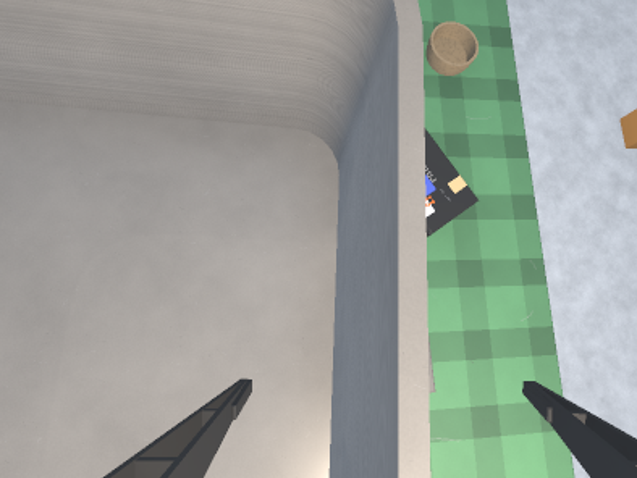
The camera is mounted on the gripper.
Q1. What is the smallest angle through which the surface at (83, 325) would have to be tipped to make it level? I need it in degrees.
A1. Approx. 0 degrees.

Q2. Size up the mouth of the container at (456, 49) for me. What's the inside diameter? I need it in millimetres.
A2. Approx. 31 millimeters.

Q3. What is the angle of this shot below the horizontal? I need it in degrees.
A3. Approx. 78 degrees.

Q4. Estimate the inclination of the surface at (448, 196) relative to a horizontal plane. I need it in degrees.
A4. Approx. 0 degrees.

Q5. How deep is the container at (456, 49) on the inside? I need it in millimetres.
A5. Approx. 13 millimeters.

